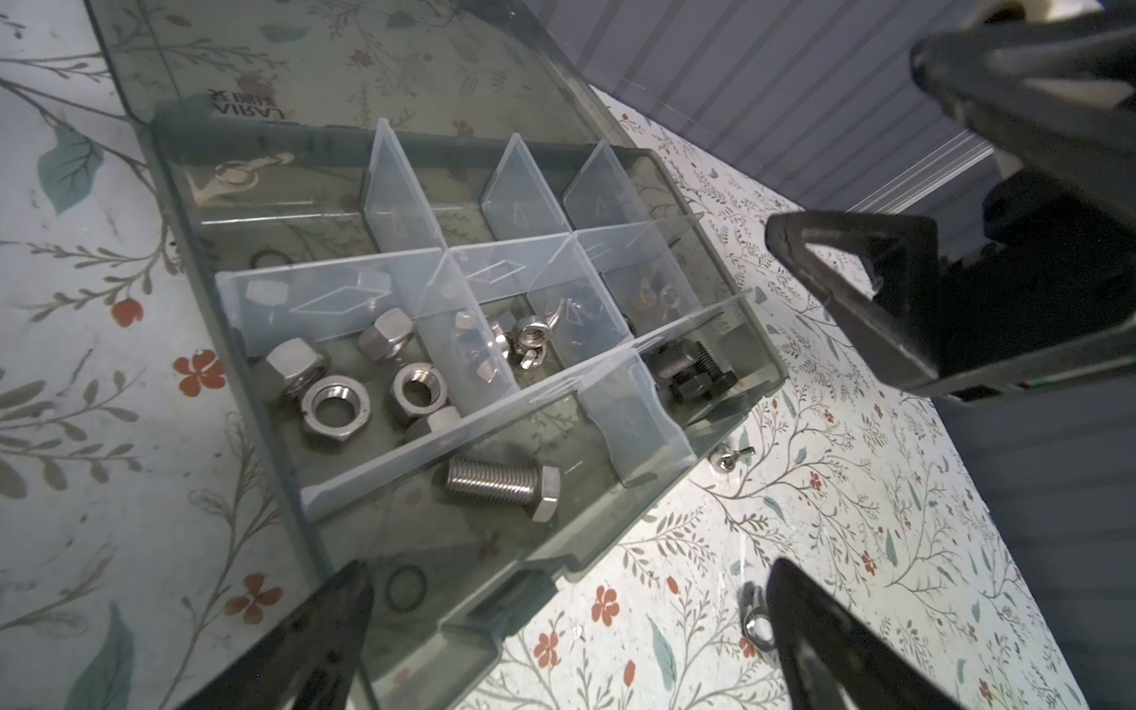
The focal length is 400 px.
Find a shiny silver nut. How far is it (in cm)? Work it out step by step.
Position in the image: (384, 338)
Endpoints: (366, 355), (408, 316)
Size in the image = √((408 - 366)² + (355 - 316)²) = 57 px
True size ≈ 2.3 cm
Depth = focal length × true size / size in the image = 400 × 2.3 / 57 = 16.1 cm
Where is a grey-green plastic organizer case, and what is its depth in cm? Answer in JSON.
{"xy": [329, 223], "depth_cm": 19.8}
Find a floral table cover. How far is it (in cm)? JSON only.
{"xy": [151, 573], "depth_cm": 12.2}
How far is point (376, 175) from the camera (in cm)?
18.4
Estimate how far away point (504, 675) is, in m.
0.162
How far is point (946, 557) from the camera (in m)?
0.413
